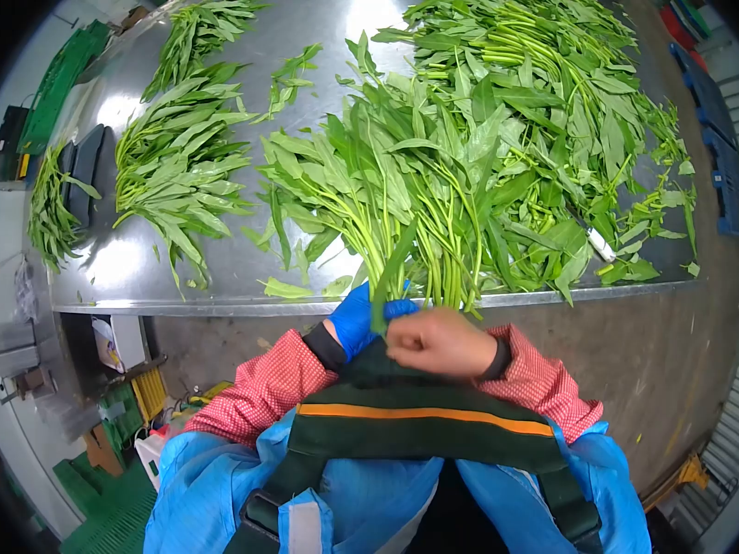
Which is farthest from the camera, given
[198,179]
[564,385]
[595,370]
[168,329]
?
[168,329]

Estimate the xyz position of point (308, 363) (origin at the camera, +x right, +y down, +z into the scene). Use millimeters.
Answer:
(-71, 99, 309)

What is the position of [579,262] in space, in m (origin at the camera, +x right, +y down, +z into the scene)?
(0.386, -0.030, 0.417)

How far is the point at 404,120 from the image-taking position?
41.6 centimetres

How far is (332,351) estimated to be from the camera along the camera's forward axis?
13.16 inches

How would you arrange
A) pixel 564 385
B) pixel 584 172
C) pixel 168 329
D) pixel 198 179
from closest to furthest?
pixel 564 385, pixel 584 172, pixel 198 179, pixel 168 329

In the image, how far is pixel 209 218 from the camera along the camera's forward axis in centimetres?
48.7

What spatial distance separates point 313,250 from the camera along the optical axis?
475 mm

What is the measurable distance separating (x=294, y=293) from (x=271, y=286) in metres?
0.045

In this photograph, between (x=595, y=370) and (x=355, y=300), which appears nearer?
(x=355, y=300)

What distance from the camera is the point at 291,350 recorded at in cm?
31.5

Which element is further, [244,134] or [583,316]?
[583,316]

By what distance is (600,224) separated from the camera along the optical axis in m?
0.407

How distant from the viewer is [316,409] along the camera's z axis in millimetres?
215

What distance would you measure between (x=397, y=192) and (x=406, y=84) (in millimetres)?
226

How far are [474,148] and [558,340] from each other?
1.148m

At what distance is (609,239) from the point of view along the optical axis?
0.418 meters

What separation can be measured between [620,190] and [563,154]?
21.2 centimetres

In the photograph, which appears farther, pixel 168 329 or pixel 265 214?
pixel 168 329

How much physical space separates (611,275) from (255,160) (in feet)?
2.434

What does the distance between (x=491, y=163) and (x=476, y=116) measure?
86mm

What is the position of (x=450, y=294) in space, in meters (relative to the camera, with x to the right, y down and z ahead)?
(0.123, 0.027, 0.422)

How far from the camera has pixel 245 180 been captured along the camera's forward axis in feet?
1.560
